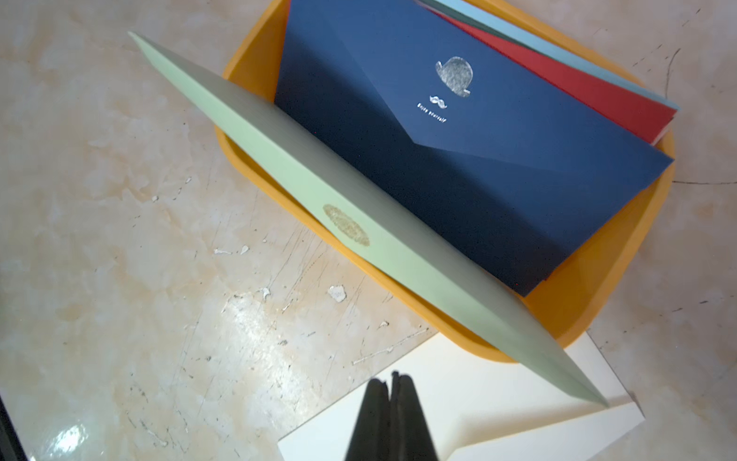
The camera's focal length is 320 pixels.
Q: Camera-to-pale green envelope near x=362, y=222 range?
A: 0.120 m.
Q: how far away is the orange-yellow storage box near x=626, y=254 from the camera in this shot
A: 0.151 m.
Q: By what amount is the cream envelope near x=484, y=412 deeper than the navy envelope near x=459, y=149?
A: 0.044 m.
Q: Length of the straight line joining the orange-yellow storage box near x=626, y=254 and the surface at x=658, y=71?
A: 0.163 m.
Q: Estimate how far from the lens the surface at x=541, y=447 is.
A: 0.208 m.
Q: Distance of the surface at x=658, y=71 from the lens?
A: 0.216 m.
